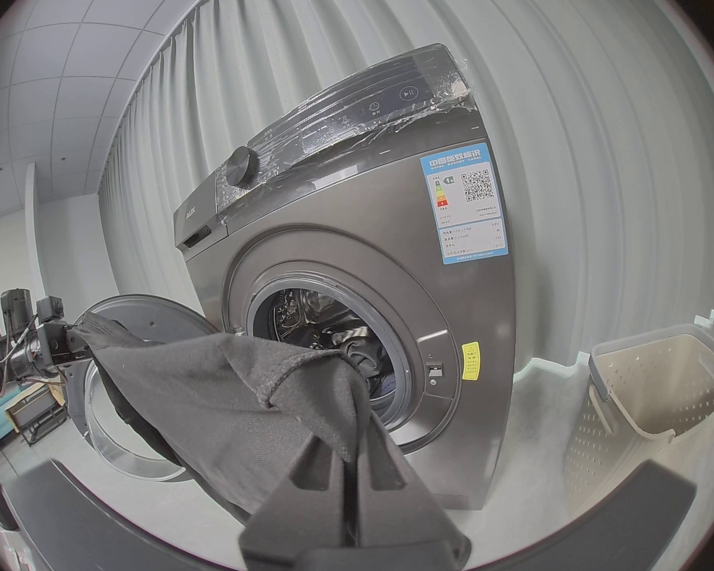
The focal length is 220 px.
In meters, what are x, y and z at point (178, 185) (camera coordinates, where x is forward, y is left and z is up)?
(1.052, 1.130, 0.653)

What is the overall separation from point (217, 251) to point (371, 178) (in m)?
0.309

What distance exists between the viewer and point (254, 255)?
0.323m

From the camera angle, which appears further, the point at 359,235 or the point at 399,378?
the point at 399,378

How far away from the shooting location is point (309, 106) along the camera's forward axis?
0.220 metres

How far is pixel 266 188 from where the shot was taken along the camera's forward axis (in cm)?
26.5

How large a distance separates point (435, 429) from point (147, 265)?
2.532 m

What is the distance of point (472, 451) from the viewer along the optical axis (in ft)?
0.891

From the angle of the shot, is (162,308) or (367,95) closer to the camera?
(367,95)

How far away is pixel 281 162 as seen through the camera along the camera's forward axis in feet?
0.804

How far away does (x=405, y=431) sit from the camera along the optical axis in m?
0.317

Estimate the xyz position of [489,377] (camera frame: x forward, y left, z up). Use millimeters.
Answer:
(231, -166, -113)

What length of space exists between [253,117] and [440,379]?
1.219 meters

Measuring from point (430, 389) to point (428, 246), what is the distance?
0.194 metres

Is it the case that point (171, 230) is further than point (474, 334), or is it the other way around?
point (171, 230)

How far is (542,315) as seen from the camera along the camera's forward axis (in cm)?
67.2

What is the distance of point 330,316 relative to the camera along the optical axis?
0.660m
